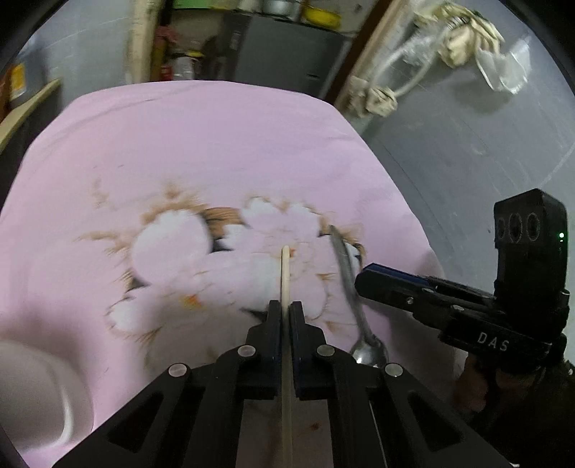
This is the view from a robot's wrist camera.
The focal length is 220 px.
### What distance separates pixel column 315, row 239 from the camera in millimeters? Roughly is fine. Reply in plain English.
The range from the camera to pixel column 315, row 239 is 162 millimeters.

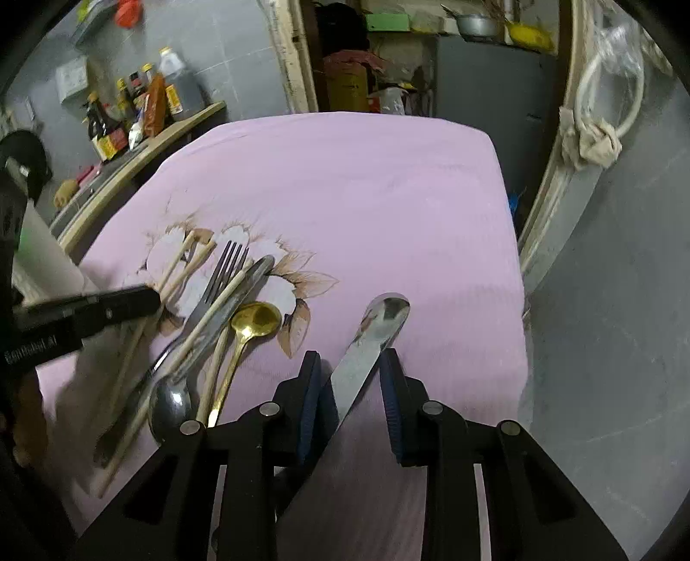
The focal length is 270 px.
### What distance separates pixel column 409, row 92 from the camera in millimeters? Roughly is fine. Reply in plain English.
The range from the camera to pixel column 409, row 92 is 1190 millimeters.

